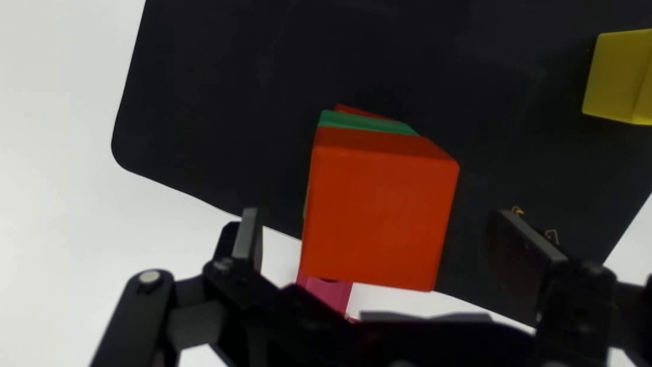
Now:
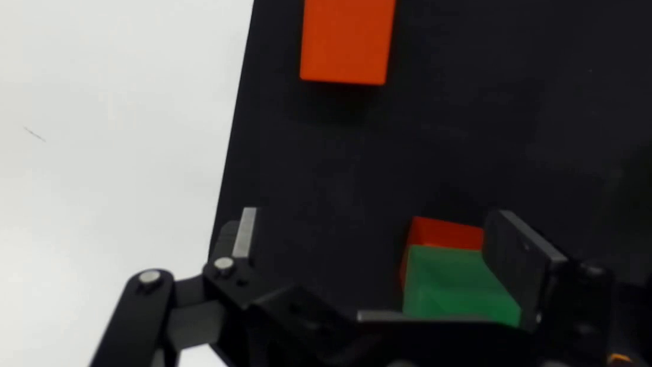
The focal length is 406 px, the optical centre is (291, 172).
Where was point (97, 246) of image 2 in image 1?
out of view
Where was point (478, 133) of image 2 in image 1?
[411, 16]
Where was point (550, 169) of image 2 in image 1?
[478, 64]
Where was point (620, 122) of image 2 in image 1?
[550, 18]
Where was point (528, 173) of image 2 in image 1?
[456, 66]
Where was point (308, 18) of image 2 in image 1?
out of view
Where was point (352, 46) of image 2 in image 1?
out of view
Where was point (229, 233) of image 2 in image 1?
on the gripper
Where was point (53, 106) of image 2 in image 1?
out of view
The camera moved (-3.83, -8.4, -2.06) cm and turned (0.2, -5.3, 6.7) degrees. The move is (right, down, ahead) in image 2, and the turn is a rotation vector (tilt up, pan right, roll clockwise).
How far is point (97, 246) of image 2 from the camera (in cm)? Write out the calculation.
Match in image 1: out of view, so can't triangulate
Estimated depth ≈ 35.7 cm
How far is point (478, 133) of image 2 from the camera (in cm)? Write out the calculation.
Match in image 1: (411, 16)
Lens distortion: small
Corrected for the turn = (411, 16) rotated by (-0.2, 5.3, -6.7) degrees = (433, -3)
Disparity in y = -3 - 133 = -136 px
Pixels from centre = -3 - 172 = -175 px
Depth = (focal length · move down - pixels from centre · move ahead) / disparity = (406 · (-8.4) - (-175) · (-2.06)) / (-136) = (-3410.4 - 360.5) / (-136) = -3770.9 / (-136) = 27.7 cm
